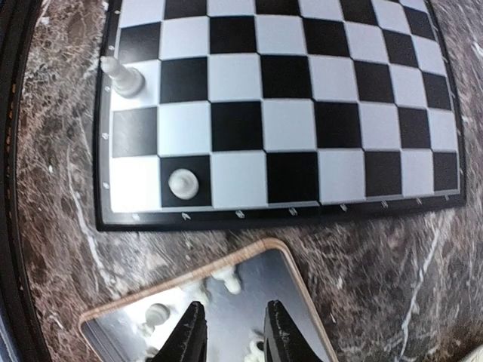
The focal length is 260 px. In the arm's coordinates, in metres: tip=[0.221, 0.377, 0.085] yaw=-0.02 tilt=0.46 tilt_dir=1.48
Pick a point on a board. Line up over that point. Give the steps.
Board: at (306, 109)
Where the gripper would land: (232, 268)
Gap right in the image ≈ 0.045 m
Gap up in the image ≈ 0.096 m
Image right, in the arm's axes = (cos(yaw), sin(yaw)) = (cos(-0.02), sin(-0.02)) = (1.000, -0.020)
Image up, in the arm's axes = (-sin(yaw), cos(yaw)) = (0.020, 1.000)
Move = gap right × image right + gap up × image up = 0.045 × (1.000, -0.020) + 0.096 × (0.020, 1.000) = (0.047, 0.095) m
New position = tip + move = (0.221, 0.377) + (0.047, 0.095) = (0.268, 0.472) m
Length of the move = √(0.047² + 0.095²) = 0.106 m
Lined up before moving (within 0.02 m)? 0.106 ≥ 0.02, so no
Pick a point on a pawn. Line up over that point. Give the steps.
Pawn: at (128, 81)
Where the gripper would land: (232, 268)
Gap right in the image ≈ -0.062 m
Gap up in the image ≈ 0.113 m
Image right, in the arm's axes = (cos(yaw), sin(yaw)) = (cos(-0.02), sin(-0.02)) = (1.000, -0.020)
Image up, in the arm's axes = (-sin(yaw), cos(yaw)) = (0.020, 1.000)
Move = gap right × image right + gap up × image up = -0.062 × (1.000, -0.020) + 0.113 × (0.020, 1.000) = (-0.060, 0.114) m
New position = tip + move = (0.221, 0.377) + (-0.060, 0.114) = (0.161, 0.491) m
Length of the move = √((-0.060)² + 0.114²) = 0.129 m
Lined up before moving (within 0.02 m)? 0.129 ≥ 0.02, so no
